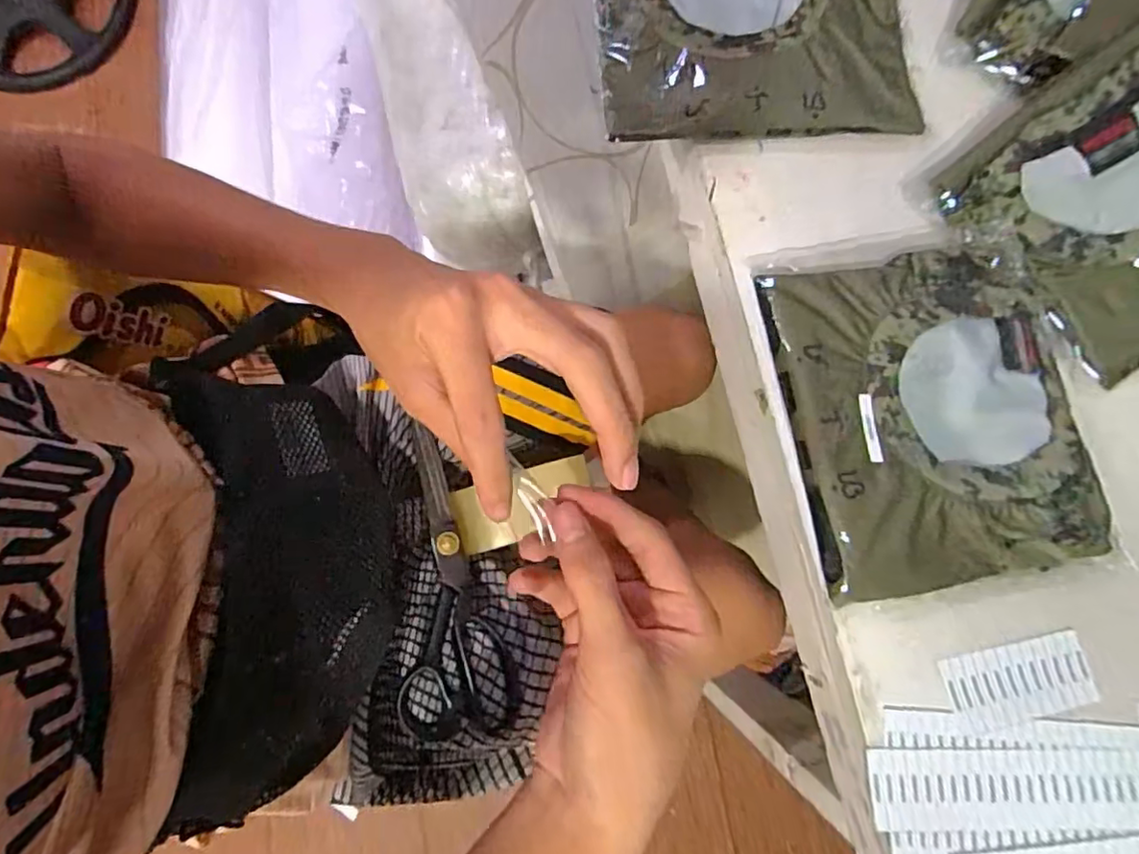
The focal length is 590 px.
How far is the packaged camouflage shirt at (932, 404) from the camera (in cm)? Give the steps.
Opposite edges: (897, 255), (976, 580)
True size ≈ 22.6 cm
Size in pixels = √((976 − 897)² + (580 − 255)²) = 334 px
Depth = focal length × true size / size in pixels = 590 × 22.6 / 334 = 39.9 cm
